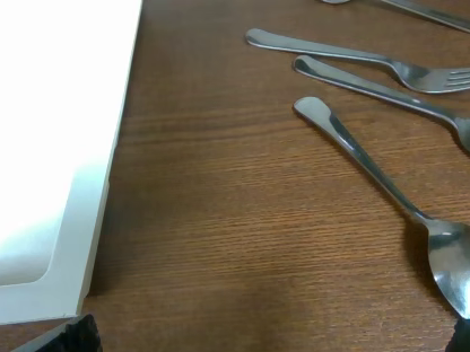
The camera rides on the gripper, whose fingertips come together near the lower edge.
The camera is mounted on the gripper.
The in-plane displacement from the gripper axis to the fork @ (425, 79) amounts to 105 millimeters to the right and 43 millimeters up.
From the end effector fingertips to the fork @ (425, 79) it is 229 millimeters.
